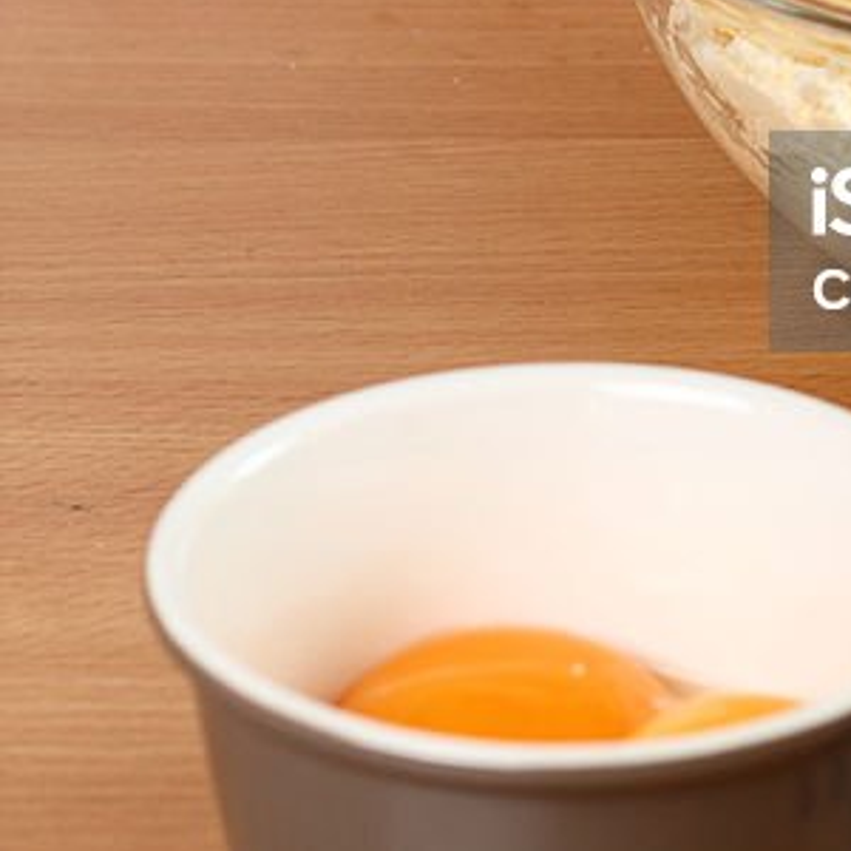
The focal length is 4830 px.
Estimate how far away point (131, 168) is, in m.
0.745
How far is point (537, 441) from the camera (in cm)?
59.5
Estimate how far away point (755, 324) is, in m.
0.697
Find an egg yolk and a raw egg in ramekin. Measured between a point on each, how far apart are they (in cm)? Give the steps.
Egg yolk: pixel (540, 690), depth: about 57.3 cm
Raw egg in ramekin: pixel (597, 818), depth: about 53.8 cm
Offset across the image: about 1.2 cm
Depth offset = 57.3 - 53.8 = 3.5 cm
Straight-line distance = sqrt(offset across the image^2 + depth offset^2) = sqrt(1.2^2 + 3.5^2) = 3.7 cm
